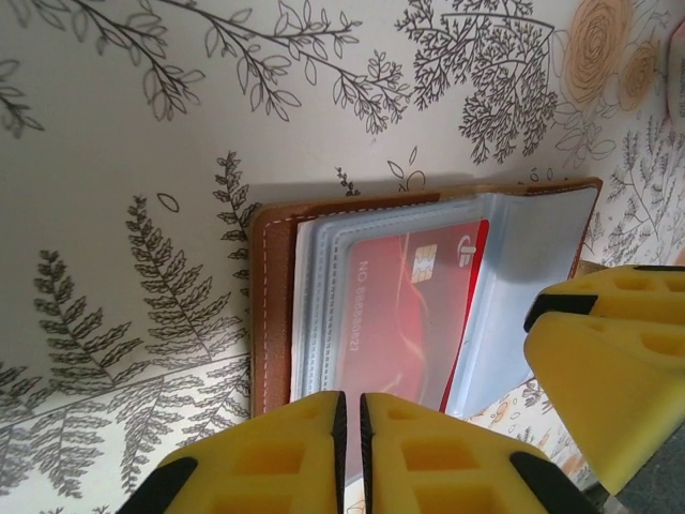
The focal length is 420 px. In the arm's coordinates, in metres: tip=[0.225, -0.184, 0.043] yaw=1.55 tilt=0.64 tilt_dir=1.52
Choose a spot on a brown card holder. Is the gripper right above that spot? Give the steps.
Brown card holder: at (274, 225)
Going straight down, the gripper lands at: (307, 363)
Gap right in the image: about -0.003 m
Gap up in the image: about 0.038 m
Image right, in the arm's axes = (cos(yaw), sin(yaw)) = (cos(1.55), sin(1.55)) = (0.021, 1.000)
Image up, in the arm's axes = (-sin(yaw), cos(yaw)) = (-1.000, 0.021)
Move = gap right * image right + gap up * image up = -0.003 * (0.021, 1.000) + 0.038 * (-1.000, 0.021) = (-0.038, -0.002) m
Target = tip + move = (0.225, -0.184) + (-0.038, -0.002) = (0.187, -0.186) m
Distance to move = sqrt((-0.038)^2 + (-0.002)^2) = 0.038 m
Lined up (within 0.02 m)? 0.038 >= 0.02, so no
